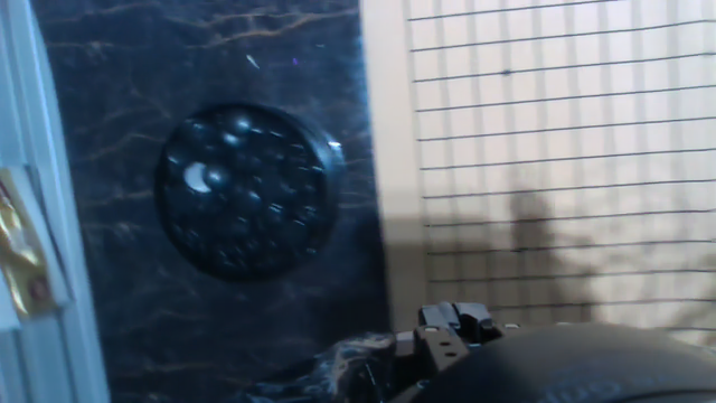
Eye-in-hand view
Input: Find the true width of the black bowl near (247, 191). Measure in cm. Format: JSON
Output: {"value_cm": 13.2}
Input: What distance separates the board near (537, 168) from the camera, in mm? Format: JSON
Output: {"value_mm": 390}
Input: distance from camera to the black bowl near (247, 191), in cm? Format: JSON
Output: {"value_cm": 37.1}
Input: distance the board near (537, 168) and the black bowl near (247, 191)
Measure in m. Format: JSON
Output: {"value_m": 0.220}
